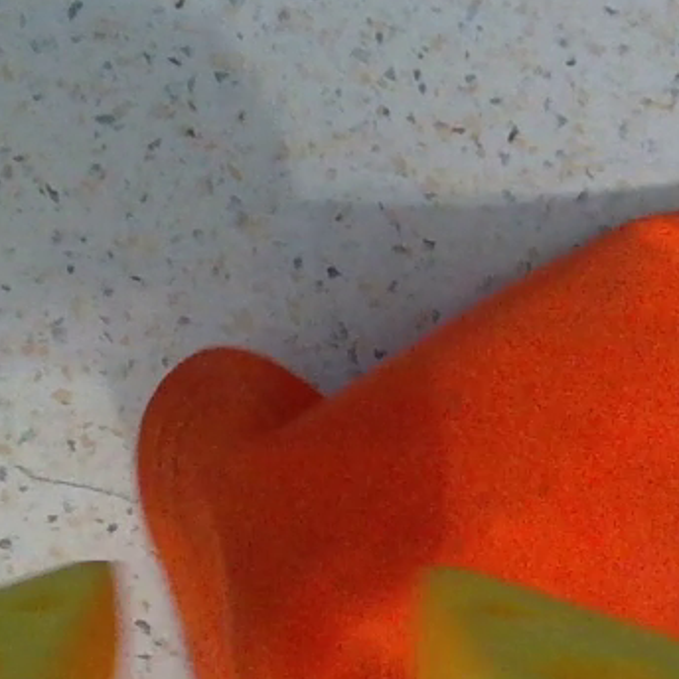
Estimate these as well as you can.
Prompt: How far must the arm move sideways so the gripper is aligned with the orange cloth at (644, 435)?
Response: right by 6.8 cm

Prompt: Advance the TCP 7 cm along its approach direction: would it remain short of the orange cloth?
Response: no

